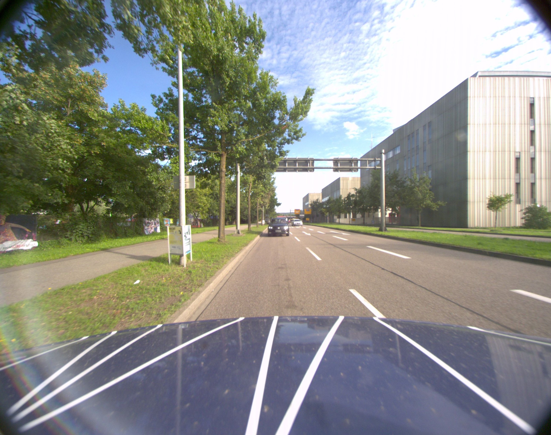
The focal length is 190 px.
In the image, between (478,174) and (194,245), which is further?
(478,174)

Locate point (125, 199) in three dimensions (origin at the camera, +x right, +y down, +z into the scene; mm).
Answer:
(-9864, -1283, 12660)

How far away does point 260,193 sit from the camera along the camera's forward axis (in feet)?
96.8

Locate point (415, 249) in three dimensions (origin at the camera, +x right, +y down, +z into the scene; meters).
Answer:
(6.76, 1.44, 9.45)

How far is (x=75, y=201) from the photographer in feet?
42.1

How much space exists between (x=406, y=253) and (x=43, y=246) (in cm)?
1716

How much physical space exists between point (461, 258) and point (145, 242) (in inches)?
610

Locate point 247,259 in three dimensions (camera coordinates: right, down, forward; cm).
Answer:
(-116, 163, 785)

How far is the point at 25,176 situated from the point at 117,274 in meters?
5.66

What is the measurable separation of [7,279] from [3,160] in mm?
3938

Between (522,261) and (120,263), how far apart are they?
13121mm

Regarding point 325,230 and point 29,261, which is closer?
point 29,261

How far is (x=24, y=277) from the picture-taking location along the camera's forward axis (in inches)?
202

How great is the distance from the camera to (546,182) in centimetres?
3019

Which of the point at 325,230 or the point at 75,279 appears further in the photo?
the point at 325,230

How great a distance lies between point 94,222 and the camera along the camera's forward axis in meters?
12.7

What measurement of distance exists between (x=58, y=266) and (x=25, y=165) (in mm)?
3849

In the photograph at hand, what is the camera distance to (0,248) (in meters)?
7.91

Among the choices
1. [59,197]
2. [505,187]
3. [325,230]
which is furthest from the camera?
[505,187]

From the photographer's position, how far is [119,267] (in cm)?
625

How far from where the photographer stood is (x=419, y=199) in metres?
29.7

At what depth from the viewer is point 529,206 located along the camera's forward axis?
1032 inches

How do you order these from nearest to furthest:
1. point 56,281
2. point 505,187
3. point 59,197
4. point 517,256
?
point 56,281
point 517,256
point 59,197
point 505,187
